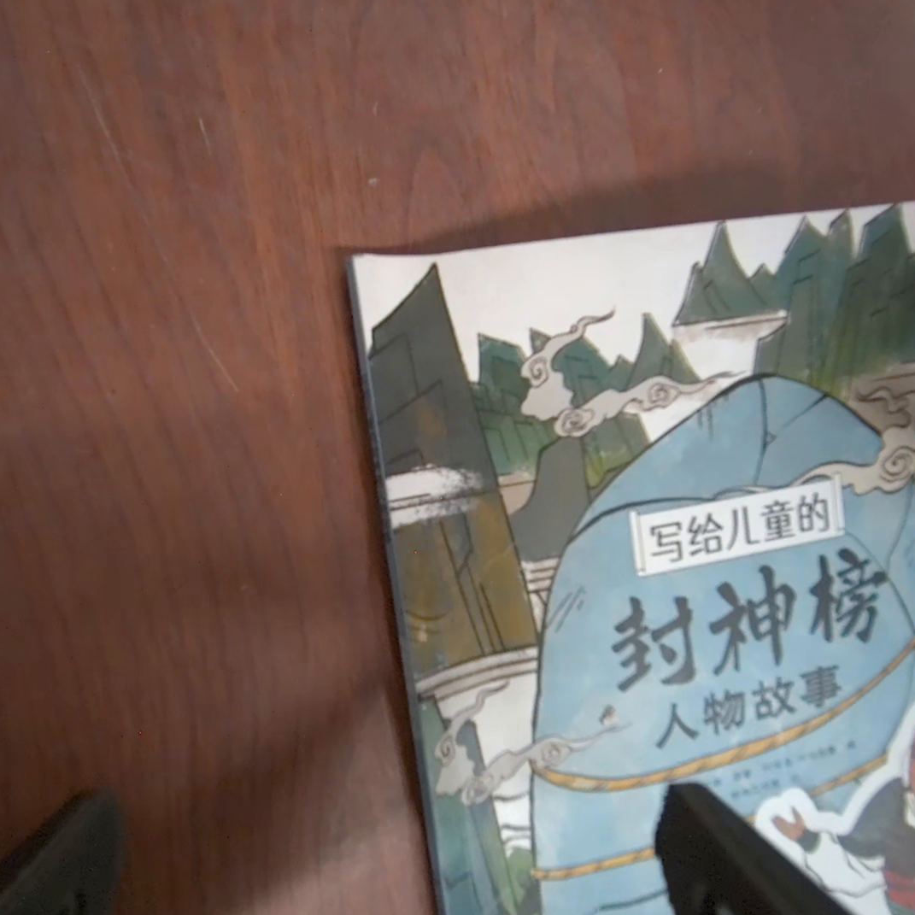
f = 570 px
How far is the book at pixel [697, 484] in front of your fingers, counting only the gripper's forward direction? approximately 6.8 cm
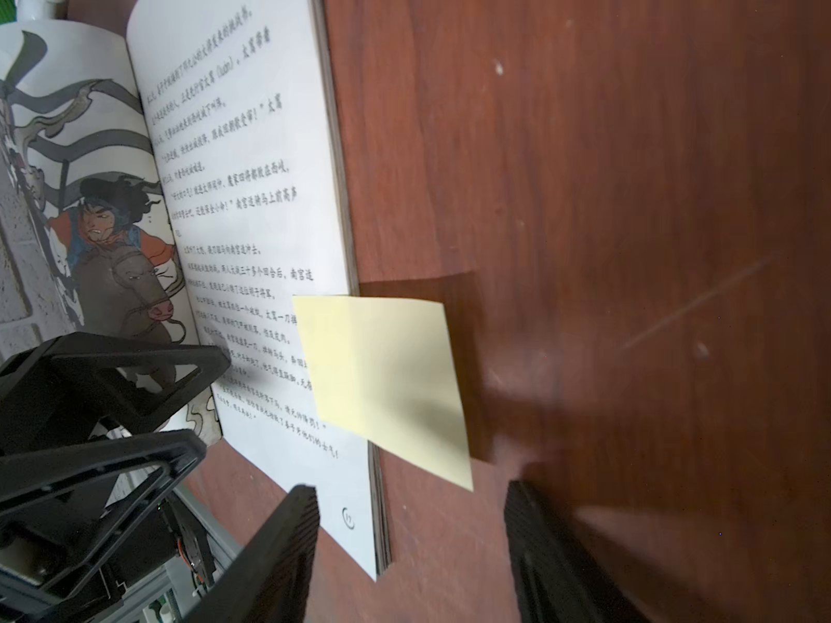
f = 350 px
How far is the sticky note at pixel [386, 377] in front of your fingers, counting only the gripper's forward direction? approximately 3.2 cm
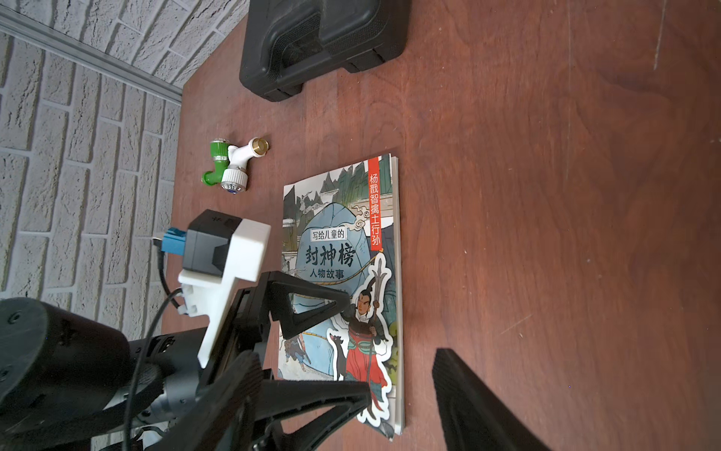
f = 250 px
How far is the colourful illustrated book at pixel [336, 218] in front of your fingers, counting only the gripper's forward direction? approximately 20.1 cm
